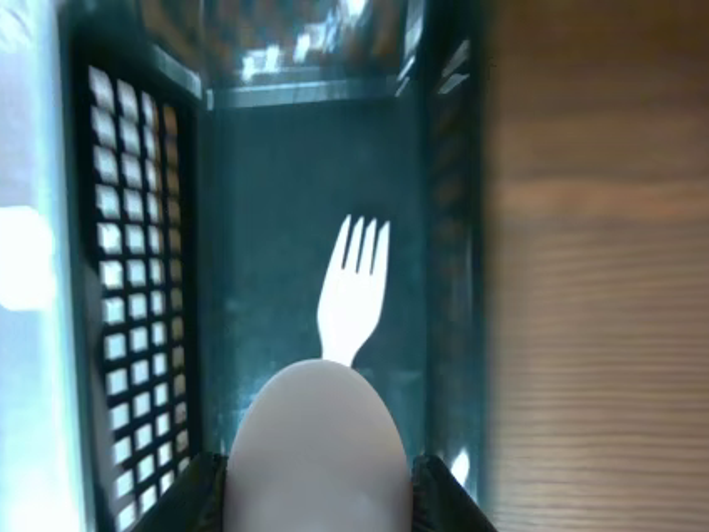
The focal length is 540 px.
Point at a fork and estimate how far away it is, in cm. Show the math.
Position in the image: (355, 283)
Endpoints: (324, 285), (383, 297)
Span in the image = √((383 − 324)² + (297 − 285)²) = 60 px
Real span ≈ 2.6 cm
Distance = focal length × real span ÷ span in the image = 540 × 2.6 ÷ 60 = 23.4 cm
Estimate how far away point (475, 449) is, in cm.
23.7
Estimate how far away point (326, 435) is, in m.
0.089
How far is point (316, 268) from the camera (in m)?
0.240
